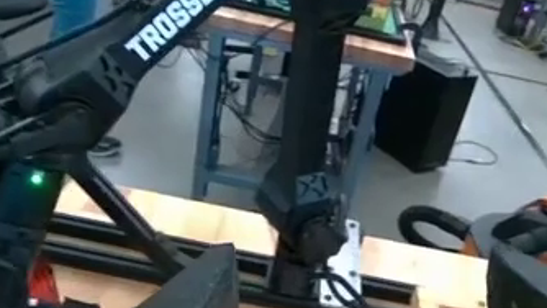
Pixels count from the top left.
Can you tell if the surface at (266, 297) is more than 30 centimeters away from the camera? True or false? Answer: True
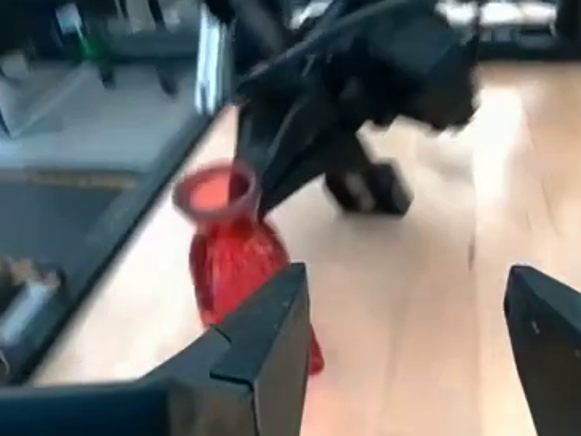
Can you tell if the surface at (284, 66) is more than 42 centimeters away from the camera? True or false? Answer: False
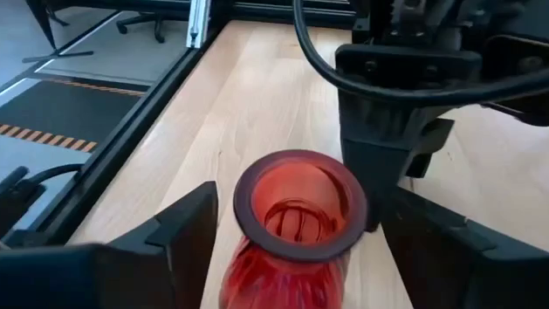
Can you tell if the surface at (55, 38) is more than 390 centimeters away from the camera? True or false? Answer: False
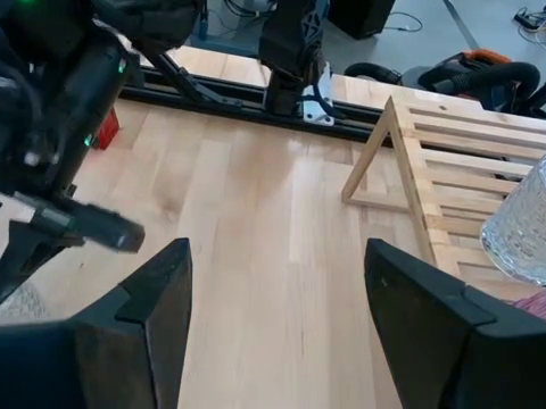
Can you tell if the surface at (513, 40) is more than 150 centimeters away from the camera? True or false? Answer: True
